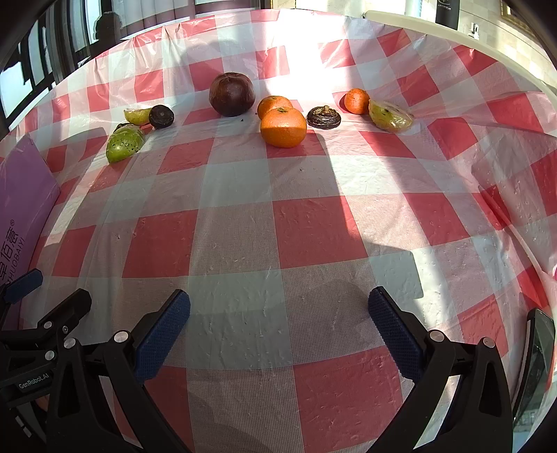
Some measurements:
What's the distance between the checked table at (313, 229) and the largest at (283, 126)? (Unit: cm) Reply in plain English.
Somewhere around 10.2 cm.
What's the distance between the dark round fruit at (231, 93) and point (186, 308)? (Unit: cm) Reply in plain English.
Somewhere around 24.1 cm.
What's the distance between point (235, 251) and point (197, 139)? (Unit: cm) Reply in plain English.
Somewhere around 16.3 cm.
